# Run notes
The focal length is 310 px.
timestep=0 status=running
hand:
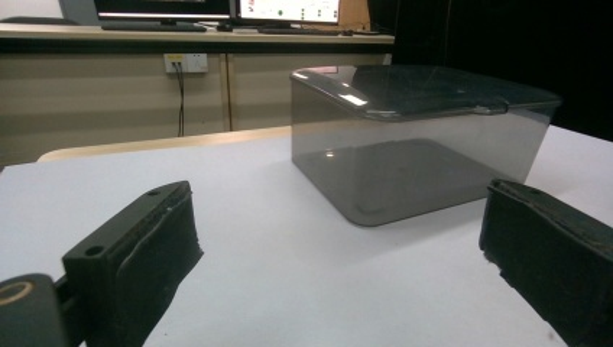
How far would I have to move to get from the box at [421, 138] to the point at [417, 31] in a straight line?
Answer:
52.2 inches
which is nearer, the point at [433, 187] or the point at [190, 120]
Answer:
The point at [433, 187]
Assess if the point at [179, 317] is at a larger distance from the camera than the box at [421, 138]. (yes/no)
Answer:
No
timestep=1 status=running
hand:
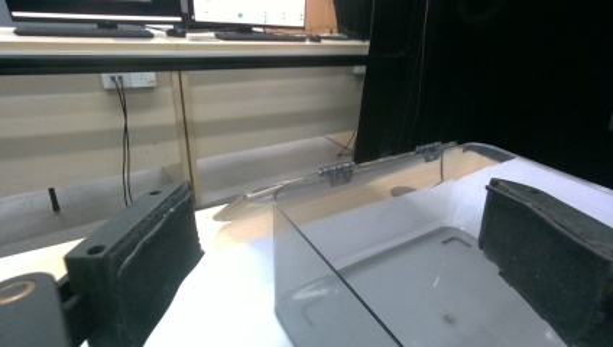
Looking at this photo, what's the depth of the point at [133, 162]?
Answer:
49.1 inches
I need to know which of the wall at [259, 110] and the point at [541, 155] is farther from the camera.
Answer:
The wall at [259, 110]
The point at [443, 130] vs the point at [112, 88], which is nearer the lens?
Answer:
The point at [112, 88]
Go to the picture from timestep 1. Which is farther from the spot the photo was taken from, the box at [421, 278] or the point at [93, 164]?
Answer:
The point at [93, 164]
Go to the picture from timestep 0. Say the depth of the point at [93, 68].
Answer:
46.8 inches
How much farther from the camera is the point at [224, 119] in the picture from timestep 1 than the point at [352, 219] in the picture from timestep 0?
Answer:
45.0 inches
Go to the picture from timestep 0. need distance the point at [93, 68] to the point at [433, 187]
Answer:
53.8 inches
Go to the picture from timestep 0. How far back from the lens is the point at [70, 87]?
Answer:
46.6 inches
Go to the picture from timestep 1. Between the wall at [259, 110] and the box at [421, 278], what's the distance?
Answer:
51.6 inches
